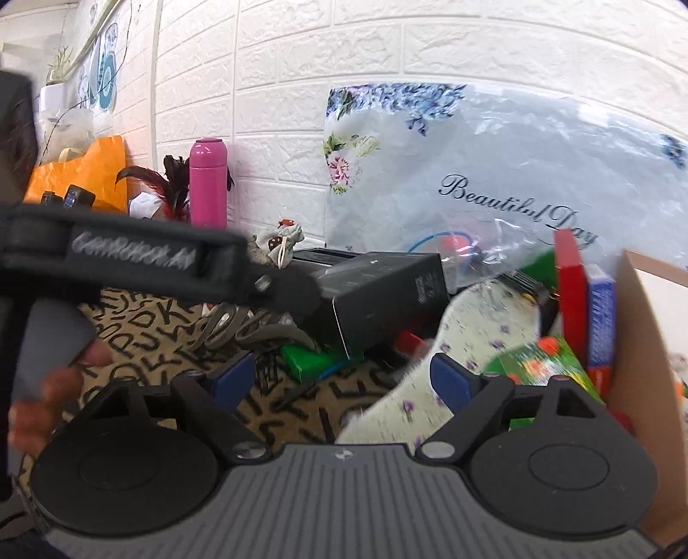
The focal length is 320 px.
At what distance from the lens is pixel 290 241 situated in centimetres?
32.8

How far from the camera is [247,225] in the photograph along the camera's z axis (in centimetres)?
51.0

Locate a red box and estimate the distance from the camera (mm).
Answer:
(570, 293), 167 mm

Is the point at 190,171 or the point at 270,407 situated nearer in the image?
the point at 270,407

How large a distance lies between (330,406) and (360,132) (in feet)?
0.948

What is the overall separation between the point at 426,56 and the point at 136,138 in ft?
2.608

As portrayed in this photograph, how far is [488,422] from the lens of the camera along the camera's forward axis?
66mm

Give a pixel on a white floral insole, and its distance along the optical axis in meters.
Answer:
(473, 327), 0.212 meters

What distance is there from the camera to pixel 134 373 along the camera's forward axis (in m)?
0.232

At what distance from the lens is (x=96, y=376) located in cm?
22.1

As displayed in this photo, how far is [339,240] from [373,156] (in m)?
0.120

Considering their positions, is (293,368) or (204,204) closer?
(293,368)

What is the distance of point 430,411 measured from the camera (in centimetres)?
16.3

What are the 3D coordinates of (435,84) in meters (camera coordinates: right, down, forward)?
(0.089, -0.206, 0.272)

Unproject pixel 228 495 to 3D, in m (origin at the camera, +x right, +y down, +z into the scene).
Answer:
(-0.021, 0.036, 0.044)

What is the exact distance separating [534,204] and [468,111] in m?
0.112

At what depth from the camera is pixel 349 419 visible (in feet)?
0.667

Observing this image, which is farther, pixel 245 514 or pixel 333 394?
pixel 333 394

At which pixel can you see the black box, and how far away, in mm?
(379, 293), 221 mm

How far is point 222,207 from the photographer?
47.7 cm
